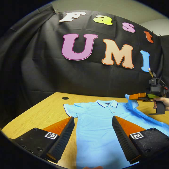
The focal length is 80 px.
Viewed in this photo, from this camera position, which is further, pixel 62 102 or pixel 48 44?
pixel 48 44

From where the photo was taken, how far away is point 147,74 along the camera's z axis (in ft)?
1.931

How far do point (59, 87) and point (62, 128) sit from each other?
1.953ft

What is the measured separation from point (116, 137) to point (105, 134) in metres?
0.043

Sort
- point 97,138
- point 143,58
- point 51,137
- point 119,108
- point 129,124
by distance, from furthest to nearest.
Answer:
1. point 143,58
2. point 119,108
3. point 97,138
4. point 129,124
5. point 51,137

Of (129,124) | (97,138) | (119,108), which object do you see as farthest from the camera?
(119,108)

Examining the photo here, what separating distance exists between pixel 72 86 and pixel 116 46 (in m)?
0.600

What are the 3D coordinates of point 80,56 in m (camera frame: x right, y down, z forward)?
(-0.035, -0.271, 0.606)

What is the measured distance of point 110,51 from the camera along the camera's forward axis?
596mm

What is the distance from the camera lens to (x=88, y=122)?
282mm

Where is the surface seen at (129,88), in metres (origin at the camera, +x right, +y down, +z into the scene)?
(0.432, 0.043, 0.627)

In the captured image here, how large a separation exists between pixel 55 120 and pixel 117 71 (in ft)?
2.046

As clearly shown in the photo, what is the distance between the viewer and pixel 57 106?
40.8 centimetres

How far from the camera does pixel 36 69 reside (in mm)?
606

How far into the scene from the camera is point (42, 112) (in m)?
0.315

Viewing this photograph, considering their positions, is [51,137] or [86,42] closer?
[51,137]

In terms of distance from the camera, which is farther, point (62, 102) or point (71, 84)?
point (71, 84)

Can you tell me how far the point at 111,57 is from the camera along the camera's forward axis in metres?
0.604

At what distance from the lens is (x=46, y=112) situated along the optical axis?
12.91 inches

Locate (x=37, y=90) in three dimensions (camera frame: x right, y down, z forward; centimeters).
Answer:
(-46.4, 5.6, 62.6)

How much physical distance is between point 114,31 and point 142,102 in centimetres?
85.8

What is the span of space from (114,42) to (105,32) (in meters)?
0.165

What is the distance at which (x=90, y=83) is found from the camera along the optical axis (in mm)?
642
